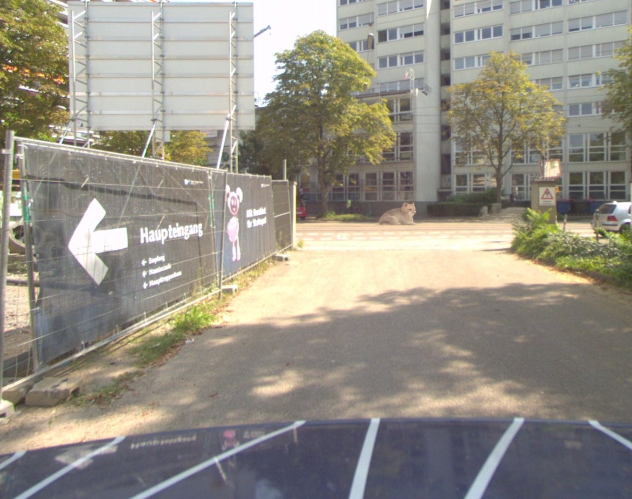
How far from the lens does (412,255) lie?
12237mm

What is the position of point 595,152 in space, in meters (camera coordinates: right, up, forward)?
(29.47, 10.08, 40.20)

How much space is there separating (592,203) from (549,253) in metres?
32.2

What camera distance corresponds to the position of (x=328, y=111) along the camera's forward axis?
114 ft

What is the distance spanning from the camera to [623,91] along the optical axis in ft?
114

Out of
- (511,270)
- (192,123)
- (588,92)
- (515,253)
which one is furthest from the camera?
(588,92)

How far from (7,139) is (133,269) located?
51.6 feet

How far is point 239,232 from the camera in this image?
8.21m

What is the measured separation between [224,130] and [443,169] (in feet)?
133

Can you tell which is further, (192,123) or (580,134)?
(580,134)

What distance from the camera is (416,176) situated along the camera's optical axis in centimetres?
3790

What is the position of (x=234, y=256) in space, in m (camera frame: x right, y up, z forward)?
(-1.41, -0.09, 8.03)

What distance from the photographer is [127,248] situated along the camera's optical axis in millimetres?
4842

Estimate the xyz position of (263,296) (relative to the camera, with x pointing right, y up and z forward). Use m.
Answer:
(-0.84, -0.77, 7.55)

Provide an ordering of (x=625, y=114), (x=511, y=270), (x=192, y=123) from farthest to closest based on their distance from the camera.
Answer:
(x=625, y=114), (x=192, y=123), (x=511, y=270)

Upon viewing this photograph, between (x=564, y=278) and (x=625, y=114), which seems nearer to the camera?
(x=564, y=278)

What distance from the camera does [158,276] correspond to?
17.8ft

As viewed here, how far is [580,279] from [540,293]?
103 centimetres

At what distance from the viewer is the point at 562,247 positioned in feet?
29.2

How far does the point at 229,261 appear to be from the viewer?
770cm

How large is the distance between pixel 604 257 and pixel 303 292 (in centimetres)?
561

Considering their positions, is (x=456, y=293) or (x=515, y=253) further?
(x=515, y=253)

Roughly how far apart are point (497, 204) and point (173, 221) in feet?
99.1
